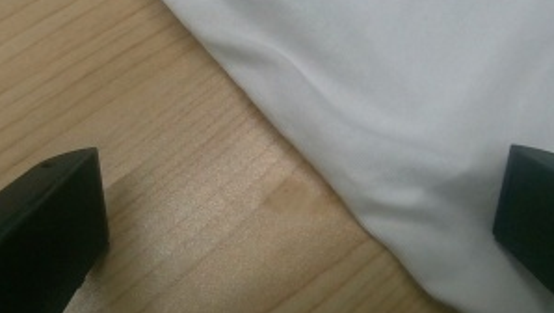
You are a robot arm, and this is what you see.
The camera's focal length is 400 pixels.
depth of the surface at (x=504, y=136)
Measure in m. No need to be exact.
Looks like 0.11 metres.
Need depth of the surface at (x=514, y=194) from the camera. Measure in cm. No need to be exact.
I'd say 8 centimetres.
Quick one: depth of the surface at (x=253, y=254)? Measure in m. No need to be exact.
That's 0.10 metres.
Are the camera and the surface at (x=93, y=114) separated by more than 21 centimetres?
No.
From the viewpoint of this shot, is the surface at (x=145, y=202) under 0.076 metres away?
No.
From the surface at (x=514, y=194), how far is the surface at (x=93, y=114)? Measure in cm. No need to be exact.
They're about 10 centimetres apart.
